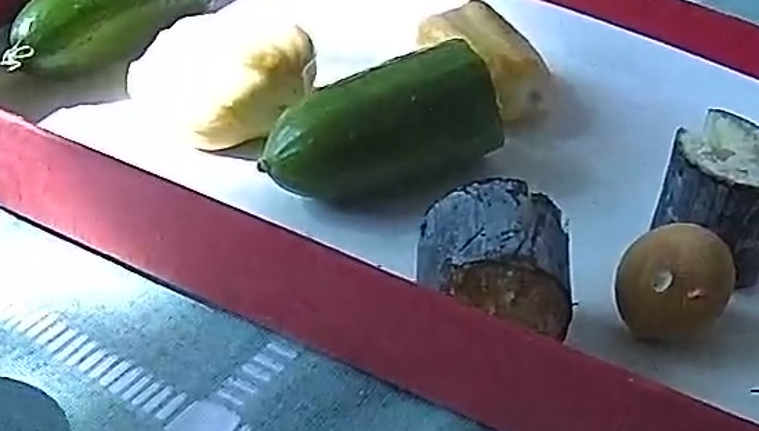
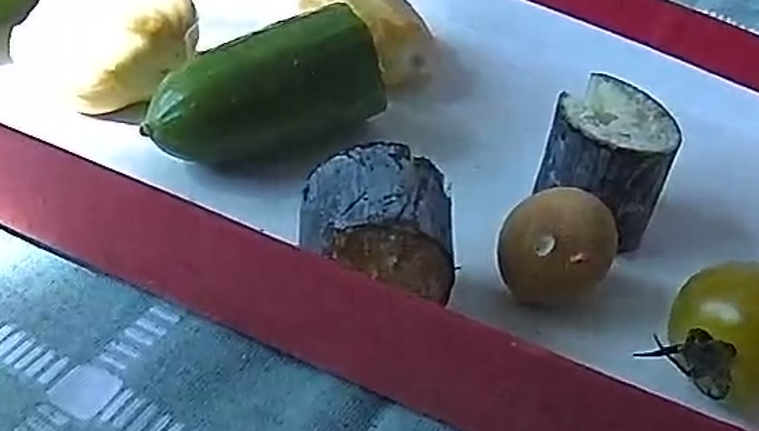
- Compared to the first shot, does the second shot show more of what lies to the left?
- no
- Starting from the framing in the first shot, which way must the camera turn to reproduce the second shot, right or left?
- right
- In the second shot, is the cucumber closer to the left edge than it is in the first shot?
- yes
